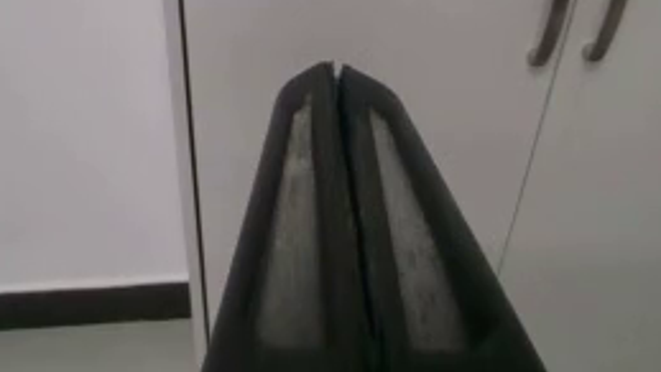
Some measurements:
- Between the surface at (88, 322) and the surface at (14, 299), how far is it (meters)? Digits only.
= 0.120
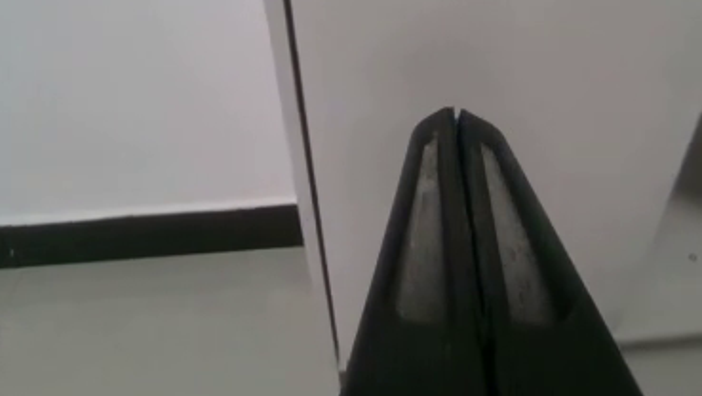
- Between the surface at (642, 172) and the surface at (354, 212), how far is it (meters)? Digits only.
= 0.222
